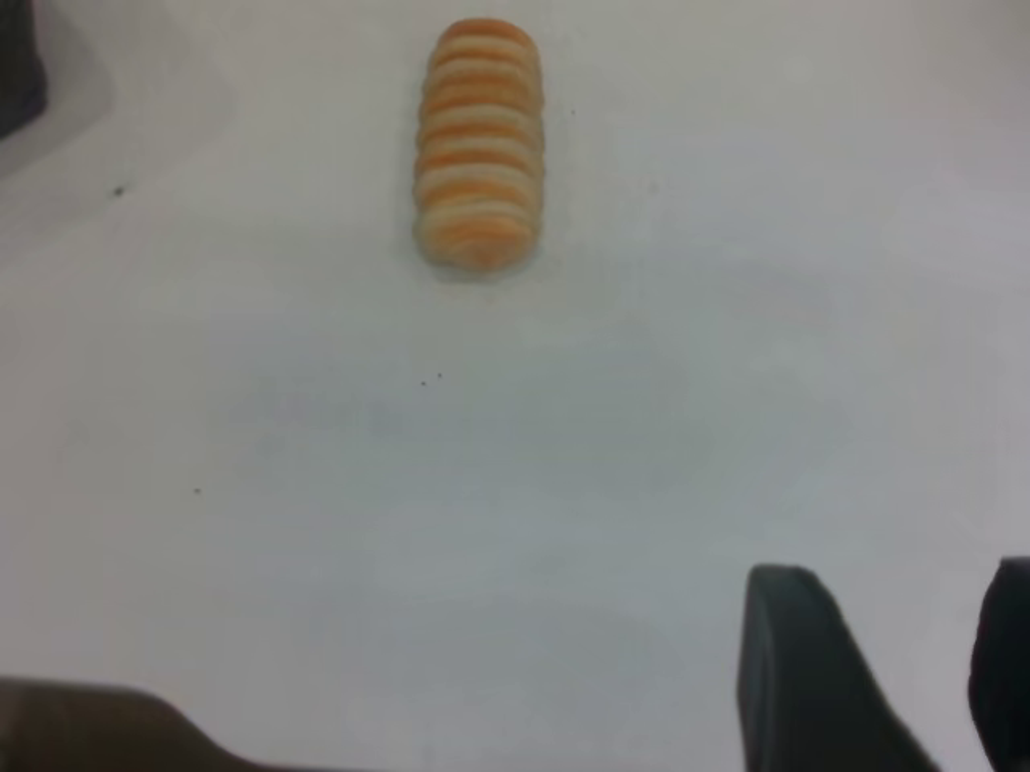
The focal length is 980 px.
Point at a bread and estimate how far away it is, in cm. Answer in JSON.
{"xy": [480, 135], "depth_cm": 47.6}
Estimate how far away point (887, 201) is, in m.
0.52
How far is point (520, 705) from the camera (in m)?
0.41
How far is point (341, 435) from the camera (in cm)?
45.4
